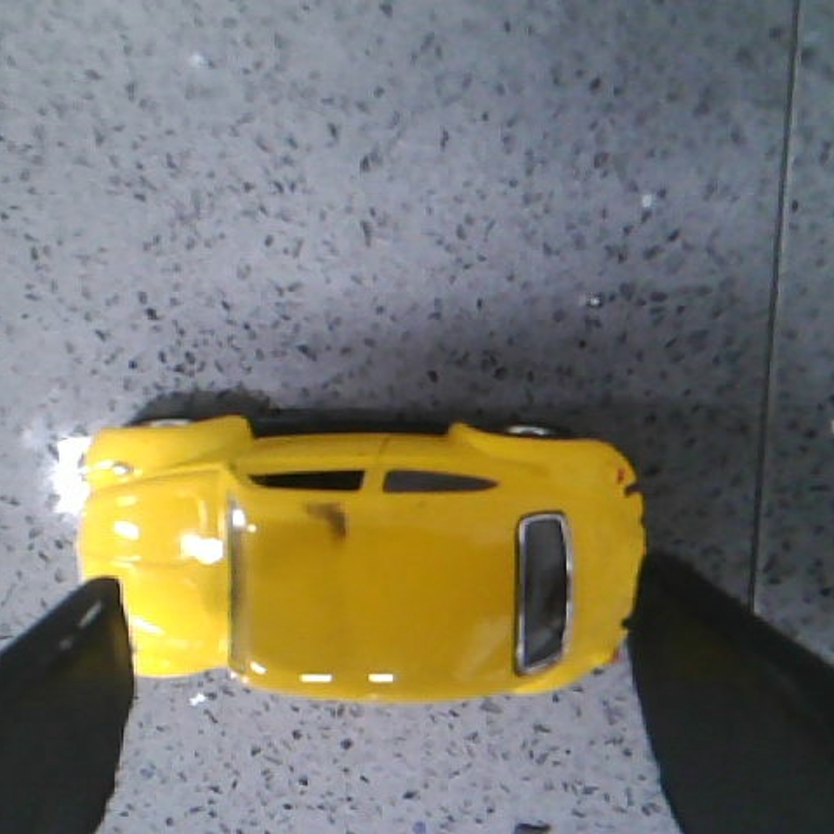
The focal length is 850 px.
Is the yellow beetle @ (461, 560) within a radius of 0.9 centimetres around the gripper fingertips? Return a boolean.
false
